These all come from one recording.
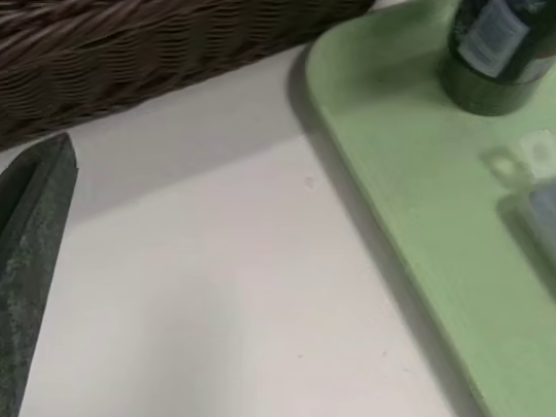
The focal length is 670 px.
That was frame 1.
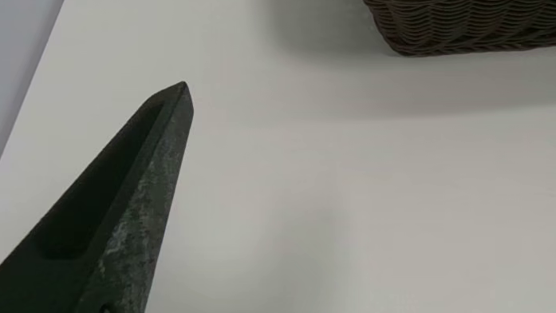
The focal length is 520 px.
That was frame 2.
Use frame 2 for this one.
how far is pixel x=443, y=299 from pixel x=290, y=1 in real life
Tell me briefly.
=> roughly 24.2cm
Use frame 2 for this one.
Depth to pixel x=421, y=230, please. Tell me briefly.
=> About 28.1cm from the camera.
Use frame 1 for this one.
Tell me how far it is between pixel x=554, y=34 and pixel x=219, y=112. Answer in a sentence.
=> I get 14.6cm.
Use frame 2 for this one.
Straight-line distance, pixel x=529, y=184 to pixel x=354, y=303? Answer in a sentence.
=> They're about 12.0cm apart.
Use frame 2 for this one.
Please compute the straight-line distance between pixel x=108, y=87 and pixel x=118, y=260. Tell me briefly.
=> Somewhere around 31.4cm.
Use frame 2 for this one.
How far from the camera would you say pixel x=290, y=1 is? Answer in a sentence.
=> I'd say 38.8cm.
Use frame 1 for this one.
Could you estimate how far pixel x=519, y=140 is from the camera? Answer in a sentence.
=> That's 30.0cm.
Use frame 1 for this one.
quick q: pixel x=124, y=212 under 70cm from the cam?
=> Yes.
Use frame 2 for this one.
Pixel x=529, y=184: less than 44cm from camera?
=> Yes.
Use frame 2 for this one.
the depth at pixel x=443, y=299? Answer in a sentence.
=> Pixel x=443, y=299 sits about 26.1cm away.
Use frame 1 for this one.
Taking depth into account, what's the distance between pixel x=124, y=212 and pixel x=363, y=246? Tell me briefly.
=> Around 10.2cm.
